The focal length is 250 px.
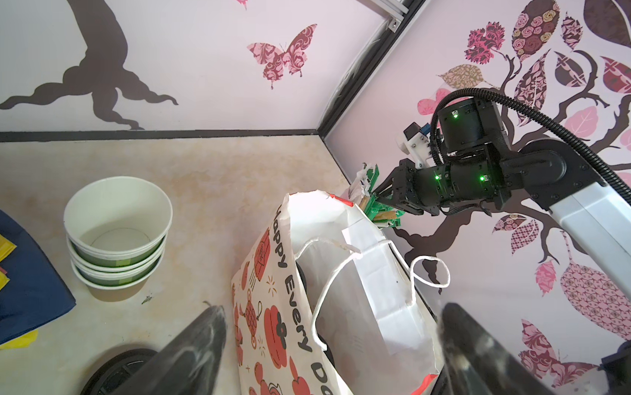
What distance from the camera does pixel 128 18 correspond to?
0.40 metres

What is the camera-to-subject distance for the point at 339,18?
0.59 metres

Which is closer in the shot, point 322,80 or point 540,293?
point 540,293

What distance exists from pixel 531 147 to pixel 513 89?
0.38m

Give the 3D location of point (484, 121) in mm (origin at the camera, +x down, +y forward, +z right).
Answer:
(-90, 298, 214)

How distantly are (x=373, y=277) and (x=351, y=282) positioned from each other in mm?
40

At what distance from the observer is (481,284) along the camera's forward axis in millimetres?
651

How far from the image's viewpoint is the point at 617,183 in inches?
8.72

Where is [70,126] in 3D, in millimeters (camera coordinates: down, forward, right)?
(-122, 474, -440)

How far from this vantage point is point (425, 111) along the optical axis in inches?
26.19

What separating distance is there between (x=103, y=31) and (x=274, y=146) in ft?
1.32

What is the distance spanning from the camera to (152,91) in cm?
51.3

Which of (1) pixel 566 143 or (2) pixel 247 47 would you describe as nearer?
(1) pixel 566 143

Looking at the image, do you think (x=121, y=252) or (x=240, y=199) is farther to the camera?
(x=240, y=199)

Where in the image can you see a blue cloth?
[11,275]

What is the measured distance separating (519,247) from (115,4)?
89.7 centimetres

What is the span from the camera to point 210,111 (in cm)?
62.3

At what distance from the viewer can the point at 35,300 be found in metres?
0.29
